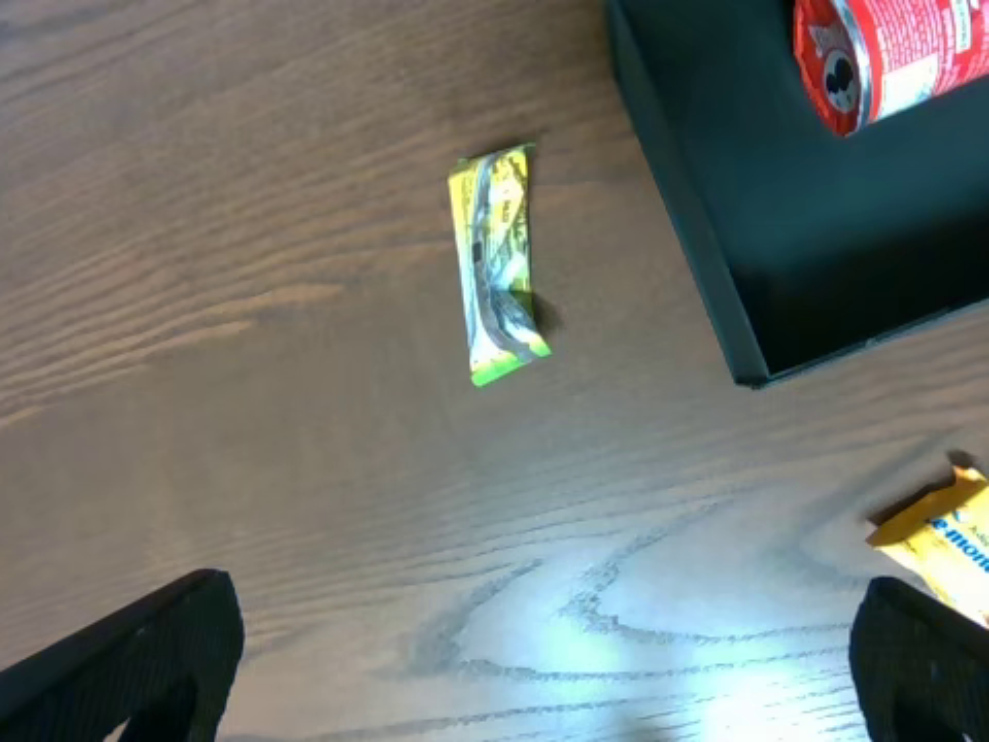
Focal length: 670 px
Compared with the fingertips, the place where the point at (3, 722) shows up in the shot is lower.
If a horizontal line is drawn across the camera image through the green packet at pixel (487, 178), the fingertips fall below it.
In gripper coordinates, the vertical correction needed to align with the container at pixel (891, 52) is 0.07 m up.
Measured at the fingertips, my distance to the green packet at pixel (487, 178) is 0.28 m.
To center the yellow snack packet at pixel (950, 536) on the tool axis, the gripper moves 0.19 m to the right and 0.13 m down.
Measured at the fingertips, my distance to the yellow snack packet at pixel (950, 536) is 0.29 m.
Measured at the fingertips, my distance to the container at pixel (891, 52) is 0.29 m.
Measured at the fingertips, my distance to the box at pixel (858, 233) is 0.31 m.
